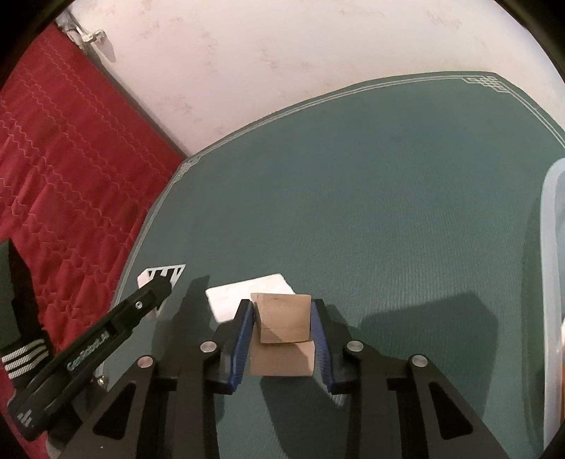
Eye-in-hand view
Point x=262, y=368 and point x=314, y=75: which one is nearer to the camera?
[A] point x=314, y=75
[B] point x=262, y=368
B
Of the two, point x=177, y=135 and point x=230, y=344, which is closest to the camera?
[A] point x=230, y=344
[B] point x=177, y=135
A
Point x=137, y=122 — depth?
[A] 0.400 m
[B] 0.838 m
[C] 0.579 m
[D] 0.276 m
A
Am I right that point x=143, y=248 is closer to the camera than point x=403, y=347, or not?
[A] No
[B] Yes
A
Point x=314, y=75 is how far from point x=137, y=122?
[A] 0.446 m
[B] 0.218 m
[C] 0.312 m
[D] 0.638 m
A
